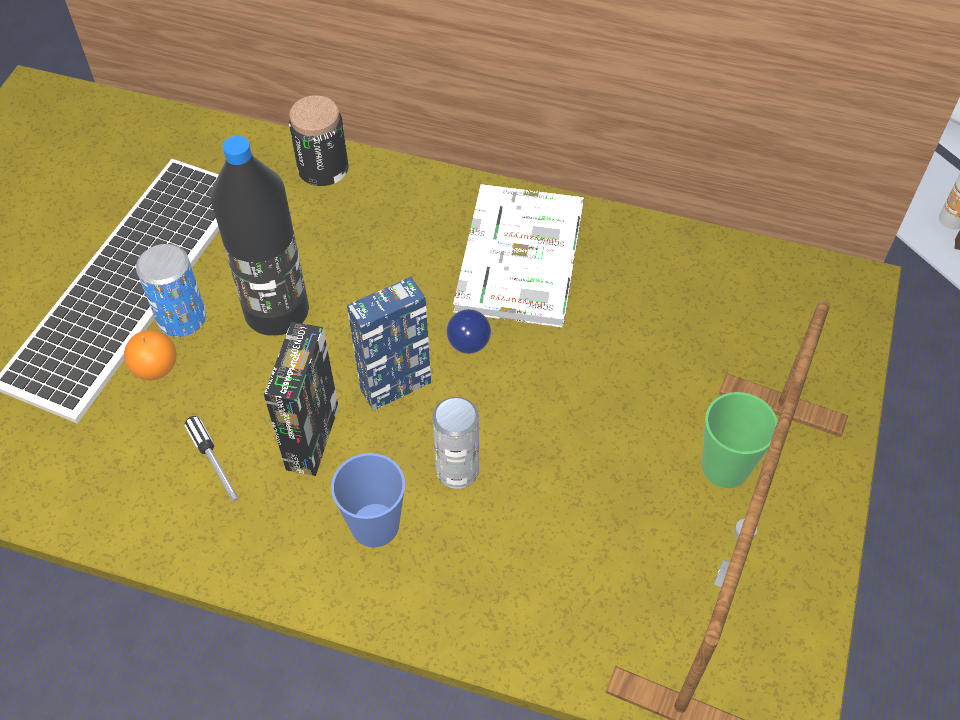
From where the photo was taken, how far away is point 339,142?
163.0 centimetres

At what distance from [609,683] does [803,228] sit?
891mm

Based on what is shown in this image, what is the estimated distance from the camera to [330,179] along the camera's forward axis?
1.67 metres

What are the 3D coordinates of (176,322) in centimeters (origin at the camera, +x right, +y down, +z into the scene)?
(-39.6, -4.9, 150.1)

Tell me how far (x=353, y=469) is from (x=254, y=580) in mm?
175

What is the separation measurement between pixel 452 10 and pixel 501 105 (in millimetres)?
184

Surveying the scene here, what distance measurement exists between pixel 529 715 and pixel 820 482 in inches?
33.09

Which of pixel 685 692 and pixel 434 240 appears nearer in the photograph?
pixel 685 692

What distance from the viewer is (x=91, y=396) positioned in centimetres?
146.7

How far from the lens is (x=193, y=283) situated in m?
1.48

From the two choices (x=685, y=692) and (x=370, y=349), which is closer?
(x=685, y=692)

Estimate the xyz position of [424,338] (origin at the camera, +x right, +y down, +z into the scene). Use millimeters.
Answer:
(-68, -26, 1404)

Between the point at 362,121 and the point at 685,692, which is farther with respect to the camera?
the point at 362,121

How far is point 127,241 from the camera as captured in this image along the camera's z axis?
1.60 metres

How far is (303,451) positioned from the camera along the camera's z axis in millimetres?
1368

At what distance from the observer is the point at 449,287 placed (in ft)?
5.18

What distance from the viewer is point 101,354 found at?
1498 mm

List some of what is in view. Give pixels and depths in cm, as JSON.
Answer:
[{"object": "screwdriver", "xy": [207, 448], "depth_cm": 142.1}, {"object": "box", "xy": [302, 398], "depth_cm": 129.2}]
